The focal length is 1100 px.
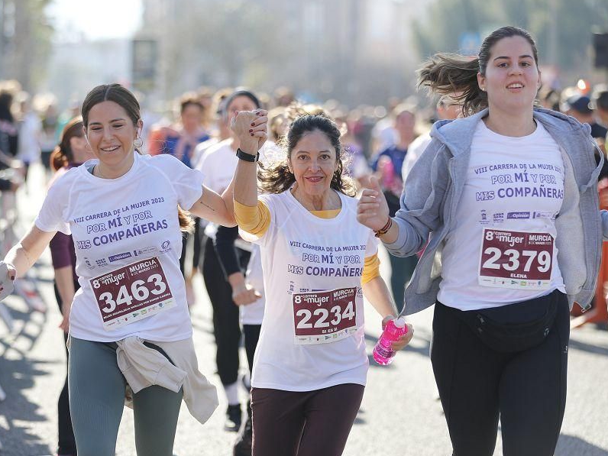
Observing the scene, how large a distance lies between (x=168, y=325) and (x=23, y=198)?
20.5 meters

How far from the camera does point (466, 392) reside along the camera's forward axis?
402cm

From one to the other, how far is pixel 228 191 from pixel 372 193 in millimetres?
828

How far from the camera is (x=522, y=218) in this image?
400 cm

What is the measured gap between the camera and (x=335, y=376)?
4.15 meters

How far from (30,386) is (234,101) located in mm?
2631

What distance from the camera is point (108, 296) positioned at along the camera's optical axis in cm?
419

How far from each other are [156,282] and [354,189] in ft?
3.14

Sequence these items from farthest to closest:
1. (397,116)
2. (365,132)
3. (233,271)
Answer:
(365,132) > (397,116) > (233,271)

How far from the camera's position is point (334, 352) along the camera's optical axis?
13.8 feet

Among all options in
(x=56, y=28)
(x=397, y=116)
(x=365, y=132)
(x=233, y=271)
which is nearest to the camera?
(x=233, y=271)

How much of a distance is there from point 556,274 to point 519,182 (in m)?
0.37

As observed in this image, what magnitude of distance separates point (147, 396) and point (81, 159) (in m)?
2.10

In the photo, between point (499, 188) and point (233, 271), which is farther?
point (233, 271)

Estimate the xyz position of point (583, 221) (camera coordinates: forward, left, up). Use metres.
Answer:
(4.15, -1.04, 0.02)

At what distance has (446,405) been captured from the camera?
13.4ft

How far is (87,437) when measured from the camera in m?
4.00

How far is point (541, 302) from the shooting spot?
4.00 metres

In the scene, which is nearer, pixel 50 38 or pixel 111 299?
pixel 111 299

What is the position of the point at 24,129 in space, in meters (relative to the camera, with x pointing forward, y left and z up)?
(19.90, 5.10, 1.79)

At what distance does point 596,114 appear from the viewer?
41.1ft

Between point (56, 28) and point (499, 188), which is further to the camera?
point (56, 28)

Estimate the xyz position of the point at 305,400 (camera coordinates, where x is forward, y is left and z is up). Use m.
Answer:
(4.12, 0.00, -0.65)
